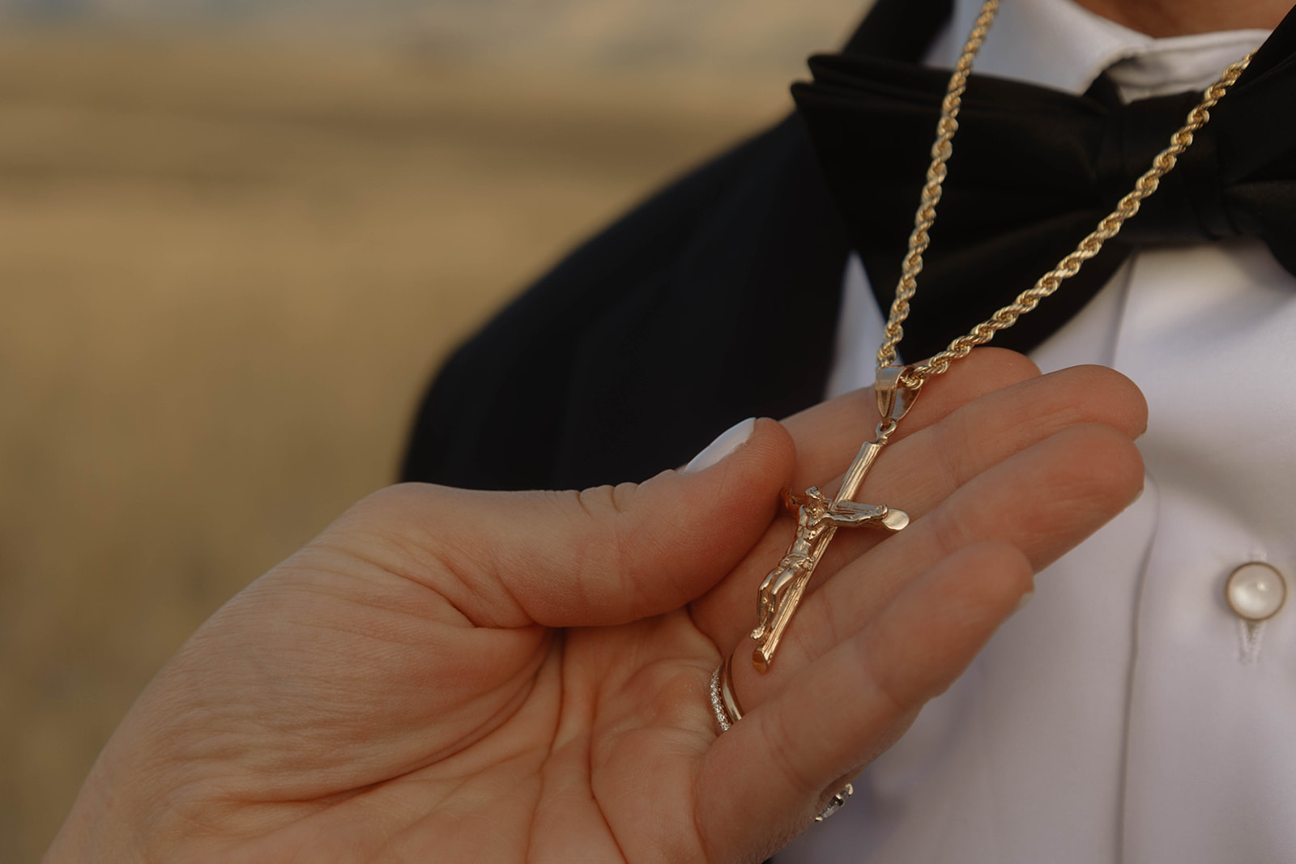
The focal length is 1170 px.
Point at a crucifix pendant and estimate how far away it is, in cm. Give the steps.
Location: (827, 522)
Endpoints: (752, 662), (907, 367)
Apparent size = sqrt((907 - 752)^2 + (662 - 367)^2) = 333 px
Physical size: about 4.6 cm
Depth = focal length * physical size / apparent size = 1170 * 4.6 / 333 = 16.2 cm
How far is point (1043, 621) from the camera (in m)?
0.166
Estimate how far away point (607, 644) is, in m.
0.177
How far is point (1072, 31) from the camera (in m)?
0.182
